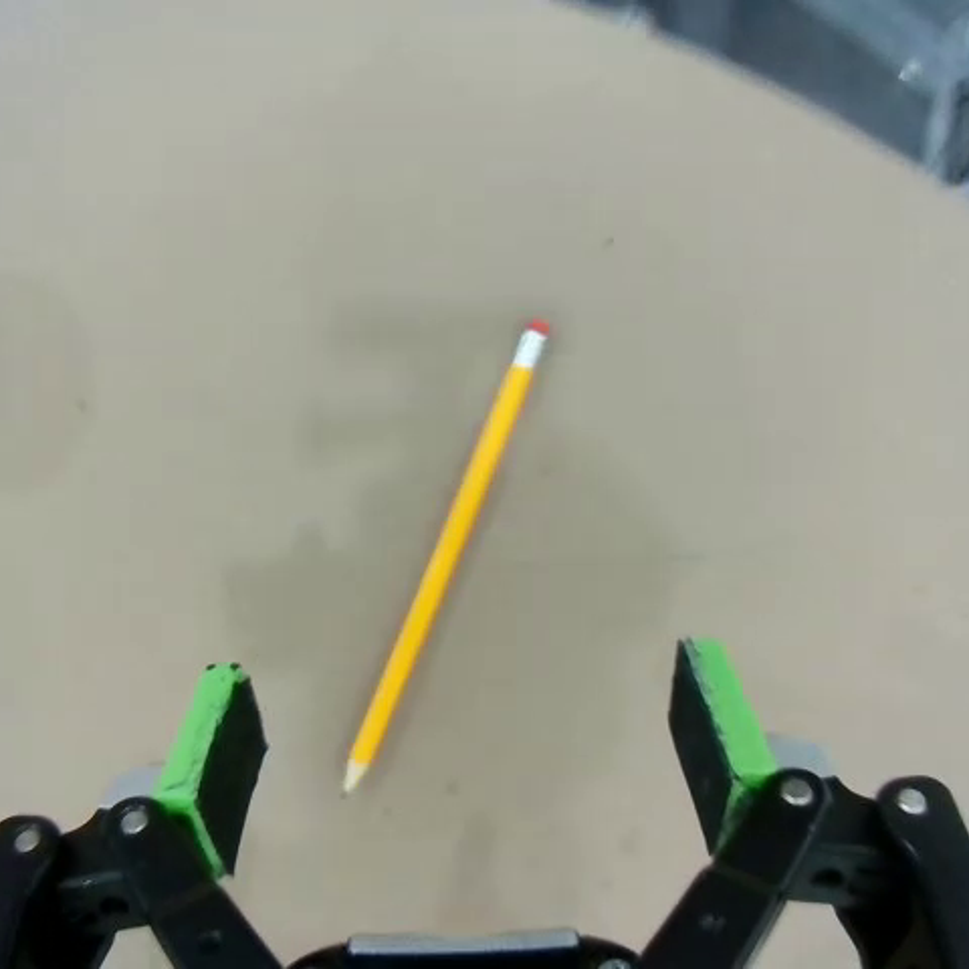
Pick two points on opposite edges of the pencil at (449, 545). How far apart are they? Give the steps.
True size ≈ 18.7 cm
Edges: (348, 792), (541, 321)
Size in the image = sqrt((541 - 348)^2 + (792 - 321)^2) = 509 px
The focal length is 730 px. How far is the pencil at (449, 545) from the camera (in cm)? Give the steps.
Depth = focal length * true size / size in the image = 730 * 18.7 / 509 = 26.8 cm
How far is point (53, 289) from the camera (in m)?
0.233
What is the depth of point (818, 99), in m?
1.180
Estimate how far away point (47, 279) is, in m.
0.232
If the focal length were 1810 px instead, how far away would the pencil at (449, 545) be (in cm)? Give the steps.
Depth = focal length * true size / size in the image = 1810 * 18.7 / 509 = 66.5 cm
